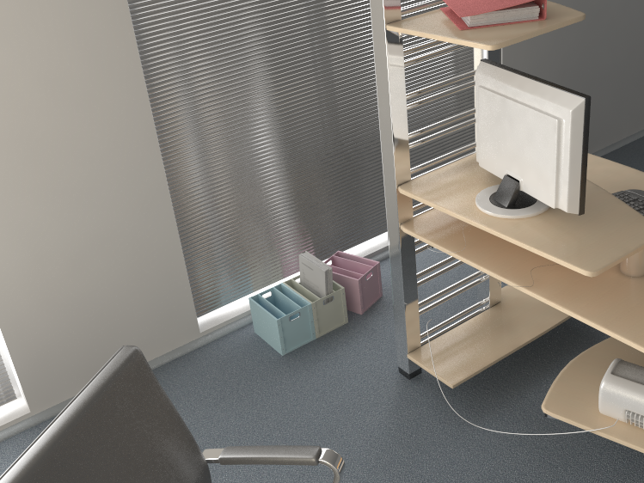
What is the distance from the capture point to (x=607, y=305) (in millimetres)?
2255

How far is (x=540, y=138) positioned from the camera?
2.32m

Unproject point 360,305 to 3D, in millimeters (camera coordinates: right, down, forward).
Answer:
(182, 301, 3604)

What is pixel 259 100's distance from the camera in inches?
133

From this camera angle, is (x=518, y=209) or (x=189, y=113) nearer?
(x=518, y=209)

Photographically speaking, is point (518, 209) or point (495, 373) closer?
point (518, 209)

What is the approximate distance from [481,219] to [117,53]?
1.50 meters

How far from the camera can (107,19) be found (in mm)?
2793

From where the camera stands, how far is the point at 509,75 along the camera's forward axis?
243cm

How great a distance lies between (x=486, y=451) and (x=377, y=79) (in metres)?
1.39

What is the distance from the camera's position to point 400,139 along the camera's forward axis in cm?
269

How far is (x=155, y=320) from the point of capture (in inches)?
133

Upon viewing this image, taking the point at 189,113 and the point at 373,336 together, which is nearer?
the point at 189,113

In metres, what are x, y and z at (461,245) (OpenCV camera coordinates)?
(0.48, 0.01, 2.65)

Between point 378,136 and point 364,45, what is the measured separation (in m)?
0.48

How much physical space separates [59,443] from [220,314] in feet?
7.00

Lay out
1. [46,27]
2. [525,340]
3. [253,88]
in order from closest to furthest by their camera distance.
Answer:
[46,27] → [525,340] → [253,88]

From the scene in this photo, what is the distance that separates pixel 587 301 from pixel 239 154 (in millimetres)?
1719

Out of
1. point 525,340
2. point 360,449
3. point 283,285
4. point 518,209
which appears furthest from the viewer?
point 283,285

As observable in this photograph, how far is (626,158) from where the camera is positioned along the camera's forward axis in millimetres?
4815

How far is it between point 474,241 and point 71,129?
61.0 inches

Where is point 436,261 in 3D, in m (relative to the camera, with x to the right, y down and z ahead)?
(0.59, 0.10, 3.98)

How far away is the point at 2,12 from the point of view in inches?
101
